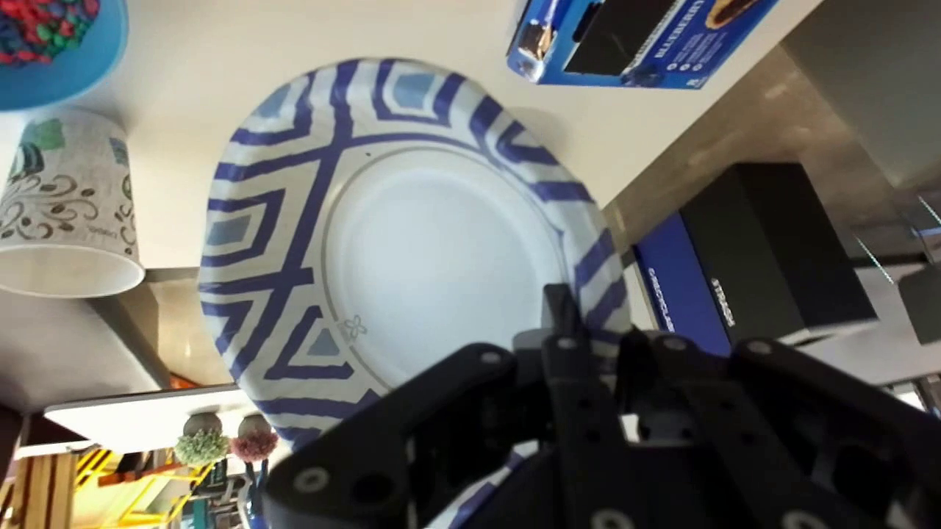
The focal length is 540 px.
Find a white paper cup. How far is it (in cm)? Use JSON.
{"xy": [67, 203], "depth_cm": 34.3}
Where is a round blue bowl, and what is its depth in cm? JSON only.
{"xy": [37, 85], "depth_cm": 28.4}
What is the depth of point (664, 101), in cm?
49.5
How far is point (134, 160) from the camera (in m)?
0.431
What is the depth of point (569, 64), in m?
0.366
